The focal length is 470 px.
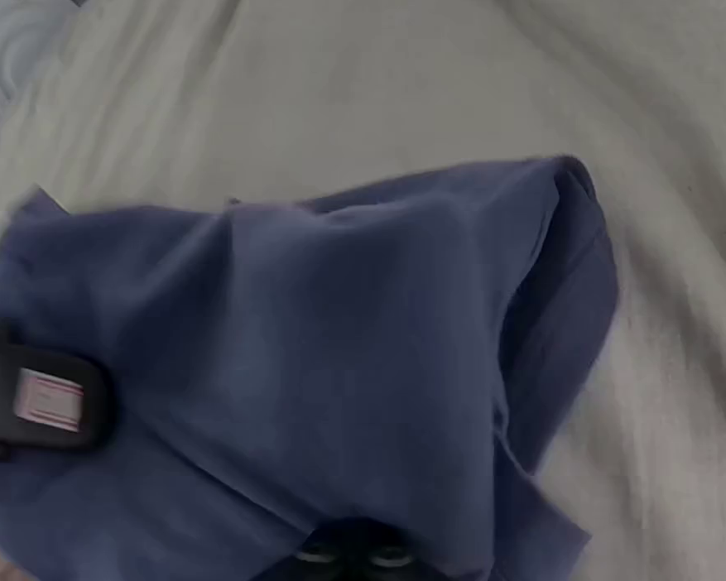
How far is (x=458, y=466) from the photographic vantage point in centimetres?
9.3

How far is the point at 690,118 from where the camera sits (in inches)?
4.36

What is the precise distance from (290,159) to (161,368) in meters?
0.097

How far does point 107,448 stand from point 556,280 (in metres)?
0.151

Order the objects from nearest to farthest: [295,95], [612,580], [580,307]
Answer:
[612,580] → [580,307] → [295,95]

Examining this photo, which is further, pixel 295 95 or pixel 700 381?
pixel 295 95

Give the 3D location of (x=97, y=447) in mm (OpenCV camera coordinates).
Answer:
(-92, 54, 141)

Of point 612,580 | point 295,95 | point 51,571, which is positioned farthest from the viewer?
point 295,95

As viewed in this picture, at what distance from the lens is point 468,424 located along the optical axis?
0.094 m

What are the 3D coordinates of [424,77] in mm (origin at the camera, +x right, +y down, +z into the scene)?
(23, -82, 168)

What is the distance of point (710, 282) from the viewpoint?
0.094m

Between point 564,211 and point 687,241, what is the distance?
0.033 m

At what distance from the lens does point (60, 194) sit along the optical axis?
1.035ft

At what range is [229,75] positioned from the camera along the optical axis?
0.240 m

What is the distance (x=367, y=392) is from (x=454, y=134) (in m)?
0.094

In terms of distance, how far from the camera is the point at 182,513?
12.3 centimetres

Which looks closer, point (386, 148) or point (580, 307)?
point (580, 307)

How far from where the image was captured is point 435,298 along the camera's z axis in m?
0.098

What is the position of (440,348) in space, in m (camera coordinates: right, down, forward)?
(0.016, 0.012, 0.096)

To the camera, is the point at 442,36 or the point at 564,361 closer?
the point at 564,361

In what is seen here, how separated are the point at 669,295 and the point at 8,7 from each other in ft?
5.262

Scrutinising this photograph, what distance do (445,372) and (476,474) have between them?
0.023 meters

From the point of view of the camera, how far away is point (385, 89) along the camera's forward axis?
175 mm
